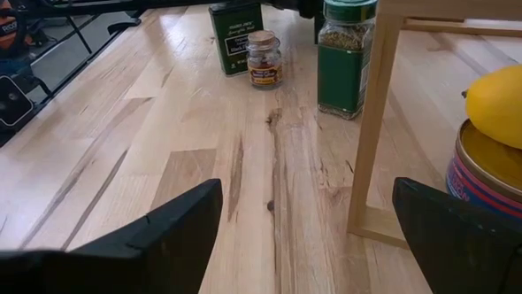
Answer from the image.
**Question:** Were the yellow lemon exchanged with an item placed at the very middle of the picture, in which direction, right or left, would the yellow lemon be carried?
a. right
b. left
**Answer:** b. left

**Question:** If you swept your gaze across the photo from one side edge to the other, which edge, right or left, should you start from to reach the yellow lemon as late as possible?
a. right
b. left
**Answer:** b. left

